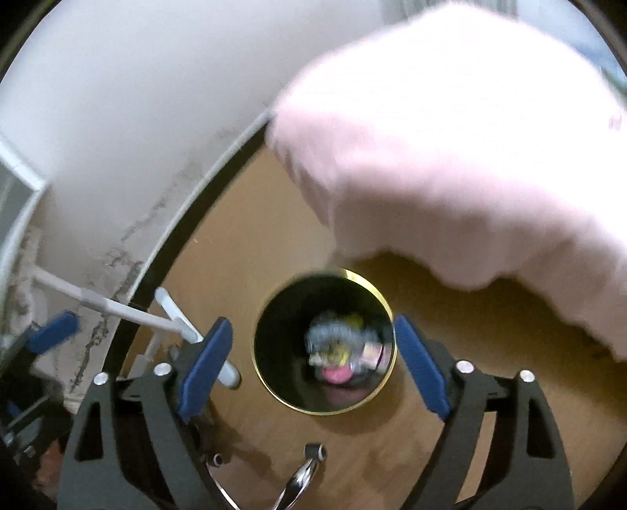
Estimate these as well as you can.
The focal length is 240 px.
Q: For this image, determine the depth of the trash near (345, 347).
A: I'd estimate 514 millimeters.
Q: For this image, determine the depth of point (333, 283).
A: I'd estimate 445 millimeters.
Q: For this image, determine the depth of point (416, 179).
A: I'd estimate 256 millimeters.
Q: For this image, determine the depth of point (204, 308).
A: I'd estimate 757 millimeters.
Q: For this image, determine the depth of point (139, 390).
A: I'd estimate 58 millimeters.
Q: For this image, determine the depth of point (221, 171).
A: I'd estimate 925 millimeters.
